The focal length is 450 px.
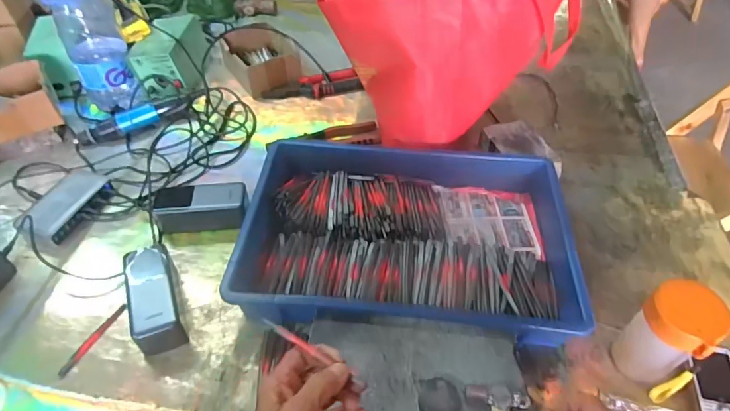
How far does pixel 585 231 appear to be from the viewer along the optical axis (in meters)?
0.675

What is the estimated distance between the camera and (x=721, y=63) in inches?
67.51

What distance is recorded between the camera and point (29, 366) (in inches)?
21.06

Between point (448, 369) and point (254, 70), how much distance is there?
640mm

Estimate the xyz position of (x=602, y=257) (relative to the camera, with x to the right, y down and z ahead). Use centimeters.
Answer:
(33.8, 7.4, 64.7)

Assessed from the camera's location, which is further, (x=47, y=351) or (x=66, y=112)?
(x=66, y=112)

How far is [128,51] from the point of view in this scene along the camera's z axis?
84.1cm

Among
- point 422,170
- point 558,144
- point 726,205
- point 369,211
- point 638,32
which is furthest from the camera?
point 638,32

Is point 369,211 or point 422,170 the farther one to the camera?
point 422,170

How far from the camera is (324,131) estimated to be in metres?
0.804

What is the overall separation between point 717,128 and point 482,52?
0.920 metres

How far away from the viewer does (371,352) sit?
49.8cm

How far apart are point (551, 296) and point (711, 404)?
19.3 cm

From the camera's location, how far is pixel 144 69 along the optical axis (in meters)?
0.850

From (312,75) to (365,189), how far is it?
34.9 centimetres

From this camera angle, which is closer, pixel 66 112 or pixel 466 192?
pixel 466 192

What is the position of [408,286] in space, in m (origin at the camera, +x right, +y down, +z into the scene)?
(0.055, 0.103, 0.581)

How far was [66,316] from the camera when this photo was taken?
0.567m

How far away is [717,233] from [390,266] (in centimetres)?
48.7

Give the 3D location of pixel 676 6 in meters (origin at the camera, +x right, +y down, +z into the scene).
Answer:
(1.517, -0.968, 2.215)

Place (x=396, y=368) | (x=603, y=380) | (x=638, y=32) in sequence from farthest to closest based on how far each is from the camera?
(x=638, y=32) > (x=603, y=380) > (x=396, y=368)

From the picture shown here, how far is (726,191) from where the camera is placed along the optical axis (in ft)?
3.563

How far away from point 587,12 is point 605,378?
946 mm
